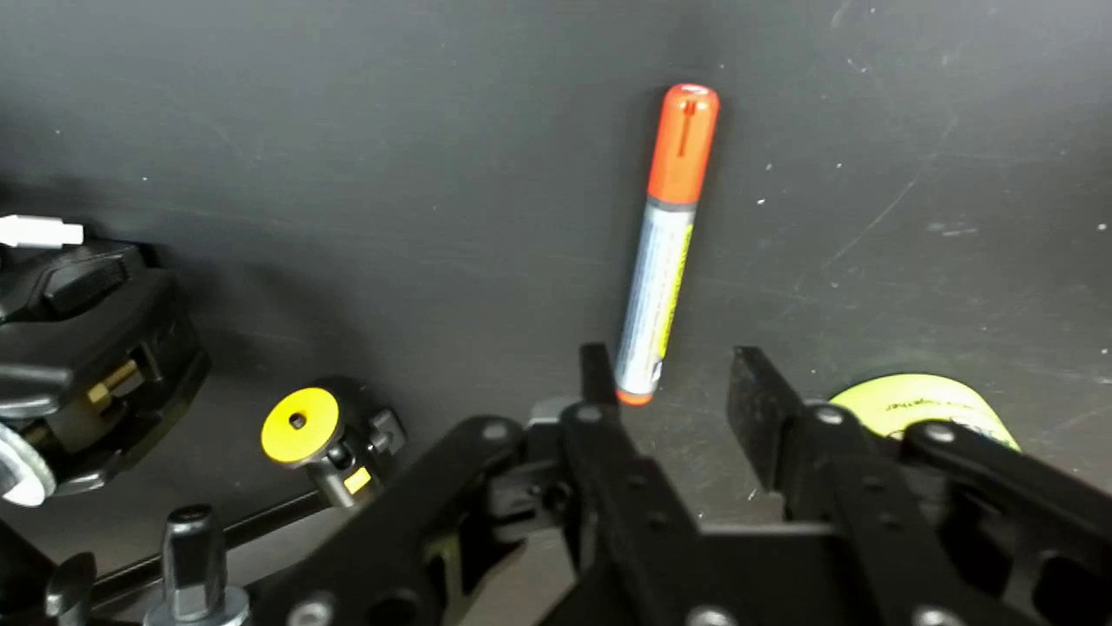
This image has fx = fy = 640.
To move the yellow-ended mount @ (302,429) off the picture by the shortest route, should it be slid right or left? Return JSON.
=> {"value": "left"}
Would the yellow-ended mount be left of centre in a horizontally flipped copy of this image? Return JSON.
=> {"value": "no"}
